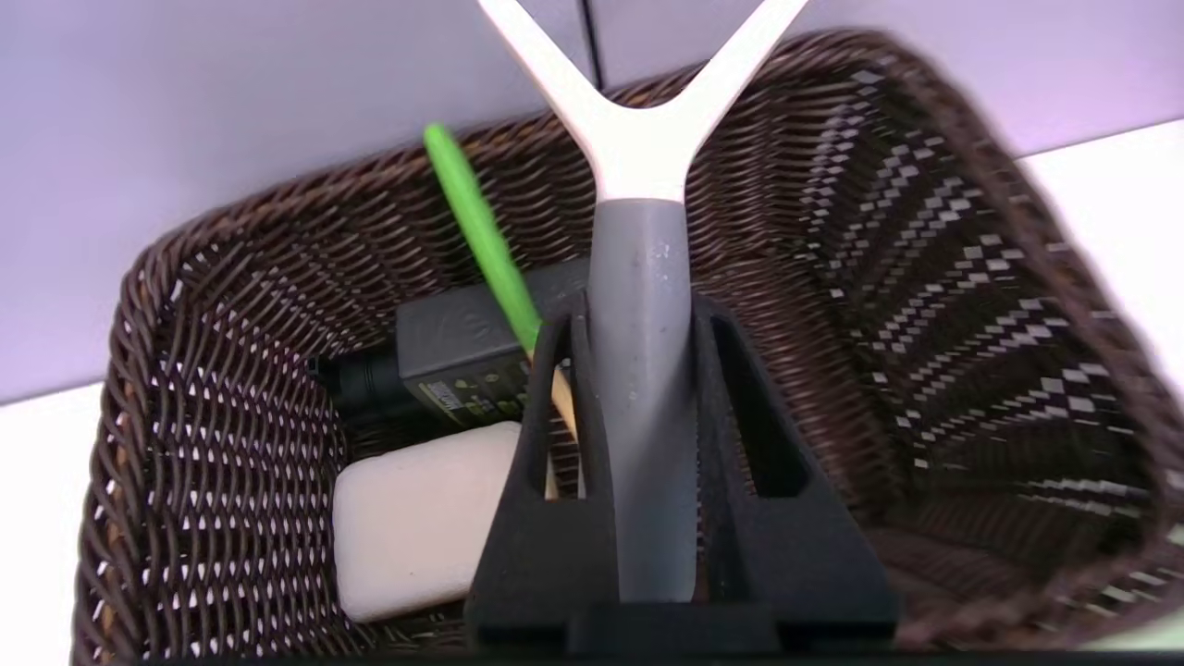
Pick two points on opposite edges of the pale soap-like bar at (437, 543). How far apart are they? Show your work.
Actual size ~ 6.4 cm
Opposite edges: (411, 446), (452, 599)
Apparent size = sqrt((452 - 411)**2 + (599 - 446)**2) = 158 px
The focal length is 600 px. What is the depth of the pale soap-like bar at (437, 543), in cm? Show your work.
Depth = focal length * actual size / apparent size = 600 * 6.4 / 158 = 24.3 cm
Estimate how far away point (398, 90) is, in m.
0.209
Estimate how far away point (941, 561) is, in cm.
17.7
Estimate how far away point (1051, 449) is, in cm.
17.4
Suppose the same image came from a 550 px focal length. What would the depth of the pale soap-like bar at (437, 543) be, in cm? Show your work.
Depth = focal length * actual size / apparent size = 550 * 6.4 / 158 = 22.3 cm
